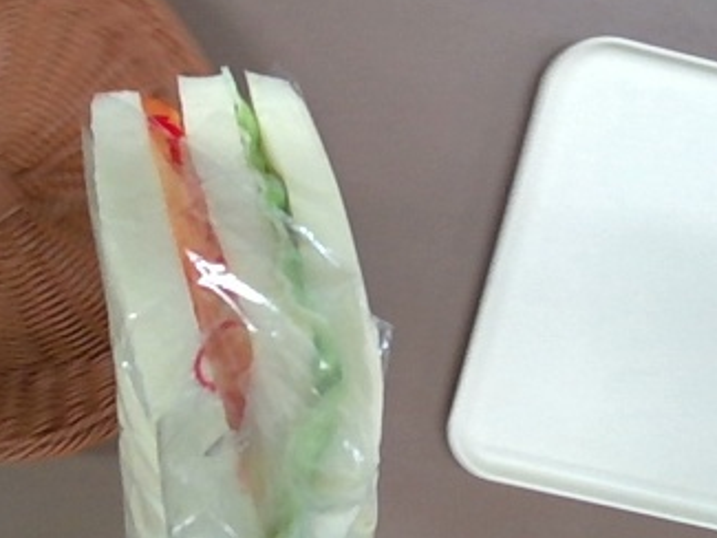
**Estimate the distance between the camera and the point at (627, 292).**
492 mm

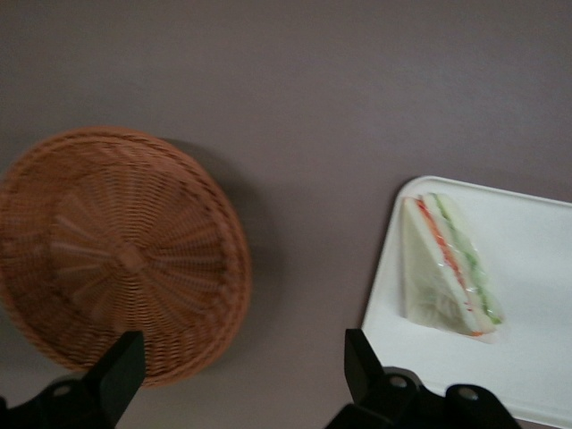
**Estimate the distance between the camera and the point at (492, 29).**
338 mm

